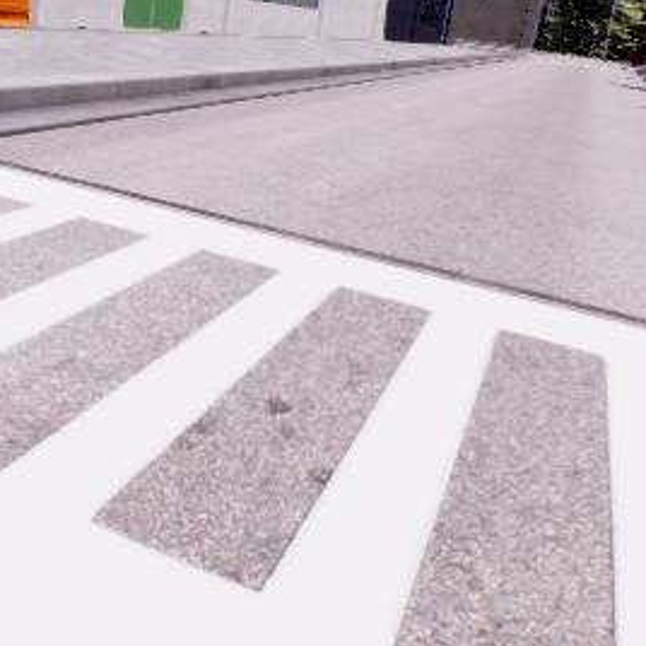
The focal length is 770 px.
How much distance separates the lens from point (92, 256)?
336 centimetres

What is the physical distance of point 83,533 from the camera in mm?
1803

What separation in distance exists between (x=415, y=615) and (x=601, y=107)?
53.1ft

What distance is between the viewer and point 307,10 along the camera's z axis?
25941mm

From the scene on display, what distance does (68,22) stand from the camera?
13.9 m

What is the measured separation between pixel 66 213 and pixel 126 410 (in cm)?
193

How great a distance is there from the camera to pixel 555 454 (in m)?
2.46

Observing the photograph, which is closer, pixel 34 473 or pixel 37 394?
pixel 34 473

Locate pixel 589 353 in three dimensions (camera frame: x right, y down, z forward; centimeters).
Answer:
(106, 9, 324)

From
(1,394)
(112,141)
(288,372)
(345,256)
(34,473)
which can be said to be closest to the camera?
(34,473)

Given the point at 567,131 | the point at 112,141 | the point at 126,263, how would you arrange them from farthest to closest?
the point at 567,131 > the point at 112,141 > the point at 126,263

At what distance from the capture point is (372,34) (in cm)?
3444

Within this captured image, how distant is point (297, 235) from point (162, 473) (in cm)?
231

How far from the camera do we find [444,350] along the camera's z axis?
304 cm

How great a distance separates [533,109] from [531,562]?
1249 cm

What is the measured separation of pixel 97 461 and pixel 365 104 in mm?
9023

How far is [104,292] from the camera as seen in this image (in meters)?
3.02

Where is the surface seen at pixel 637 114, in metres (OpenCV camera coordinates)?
(6.38, -4.32, 15.49)

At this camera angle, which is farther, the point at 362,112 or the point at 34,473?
the point at 362,112

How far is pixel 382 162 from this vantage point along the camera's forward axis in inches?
254

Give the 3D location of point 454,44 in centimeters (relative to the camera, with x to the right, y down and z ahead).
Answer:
(860, -1834, 4834)

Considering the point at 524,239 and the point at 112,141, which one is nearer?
the point at 524,239

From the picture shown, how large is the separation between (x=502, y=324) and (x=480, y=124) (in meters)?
7.35
